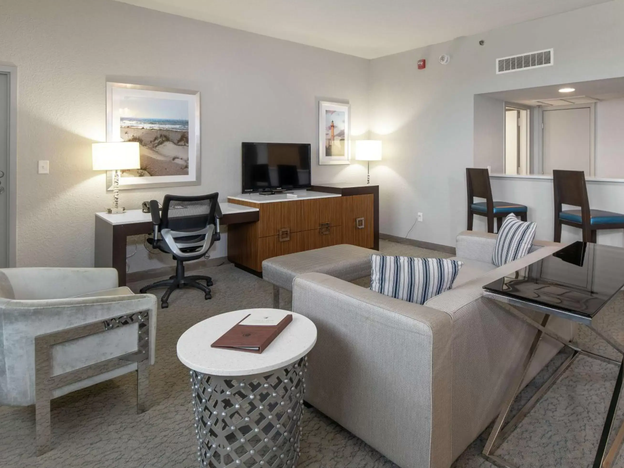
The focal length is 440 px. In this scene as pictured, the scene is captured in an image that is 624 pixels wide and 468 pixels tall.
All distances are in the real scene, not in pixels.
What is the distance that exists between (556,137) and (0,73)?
6568mm

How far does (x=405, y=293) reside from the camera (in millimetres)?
1752

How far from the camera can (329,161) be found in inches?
222

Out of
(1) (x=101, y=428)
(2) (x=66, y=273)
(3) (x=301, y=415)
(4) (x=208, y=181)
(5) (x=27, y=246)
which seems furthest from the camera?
(4) (x=208, y=181)

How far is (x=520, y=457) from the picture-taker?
1.69 meters

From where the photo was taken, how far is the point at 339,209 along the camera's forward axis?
4894 mm

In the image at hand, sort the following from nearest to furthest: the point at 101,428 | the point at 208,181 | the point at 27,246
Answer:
the point at 101,428, the point at 27,246, the point at 208,181

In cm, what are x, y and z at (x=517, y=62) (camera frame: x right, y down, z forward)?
(211, -176, 443)

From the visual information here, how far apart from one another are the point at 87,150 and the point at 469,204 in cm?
374

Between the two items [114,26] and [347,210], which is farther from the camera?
[347,210]

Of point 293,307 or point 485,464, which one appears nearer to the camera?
point 485,464

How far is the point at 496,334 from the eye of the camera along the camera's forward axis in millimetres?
1724

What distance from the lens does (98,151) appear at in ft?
12.0

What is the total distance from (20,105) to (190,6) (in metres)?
1.65

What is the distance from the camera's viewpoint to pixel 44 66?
11.8ft

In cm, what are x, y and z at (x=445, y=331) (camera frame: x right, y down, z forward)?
(44, 32, 142)

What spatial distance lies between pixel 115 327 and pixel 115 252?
5.38 ft

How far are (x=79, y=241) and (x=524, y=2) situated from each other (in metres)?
4.43

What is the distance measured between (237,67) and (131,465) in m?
3.97

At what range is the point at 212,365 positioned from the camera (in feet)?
4.53

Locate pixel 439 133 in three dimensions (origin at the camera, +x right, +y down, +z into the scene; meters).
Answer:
(1.54, -1.22, 5.24)

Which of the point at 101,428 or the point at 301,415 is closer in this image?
the point at 301,415

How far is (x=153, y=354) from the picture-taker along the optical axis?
2059 millimetres
